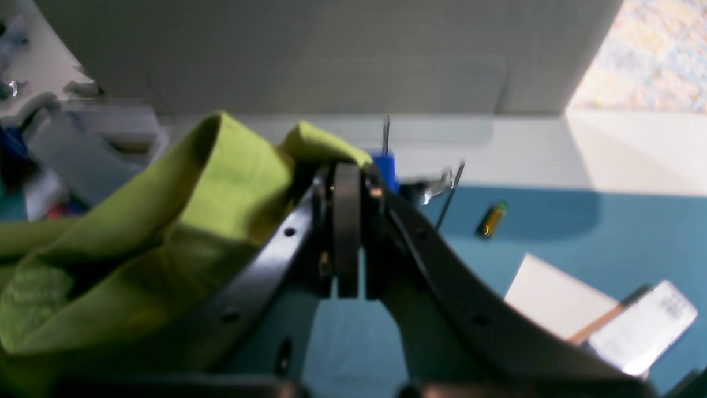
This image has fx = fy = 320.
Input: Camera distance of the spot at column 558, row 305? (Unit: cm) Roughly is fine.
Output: In this image, the depth of the spot at column 558, row 305 is roughly 33cm.
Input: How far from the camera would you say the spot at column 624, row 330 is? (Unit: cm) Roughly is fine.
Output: The range from the camera to the spot at column 624, row 330 is 29cm.
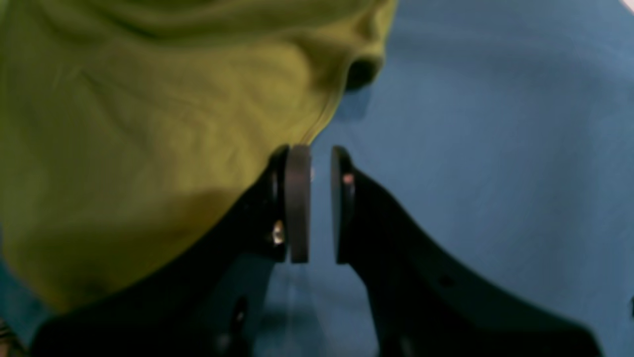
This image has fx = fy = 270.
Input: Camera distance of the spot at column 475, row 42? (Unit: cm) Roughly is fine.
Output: In this image, the depth of the spot at column 475, row 42 is roughly 21cm.
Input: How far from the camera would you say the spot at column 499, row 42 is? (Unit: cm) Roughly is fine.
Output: The range from the camera to the spot at column 499, row 42 is 21cm.
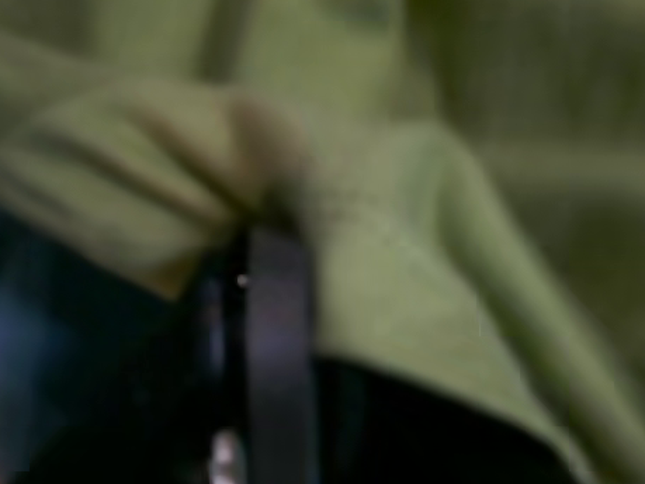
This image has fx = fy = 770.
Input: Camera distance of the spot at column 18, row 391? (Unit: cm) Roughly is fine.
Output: In this image, the depth of the spot at column 18, row 391 is roughly 23cm.
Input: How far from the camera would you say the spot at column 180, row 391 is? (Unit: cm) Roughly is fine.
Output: The range from the camera to the spot at column 180, row 391 is 8cm.
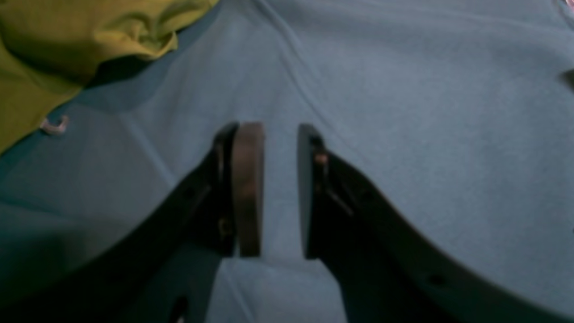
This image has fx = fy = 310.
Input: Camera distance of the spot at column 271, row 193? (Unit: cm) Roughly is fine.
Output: In this image, the depth of the spot at column 271, row 193 is roughly 23cm.
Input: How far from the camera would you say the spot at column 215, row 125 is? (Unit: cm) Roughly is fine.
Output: The range from the camera to the spot at column 215, row 125 is 24cm.
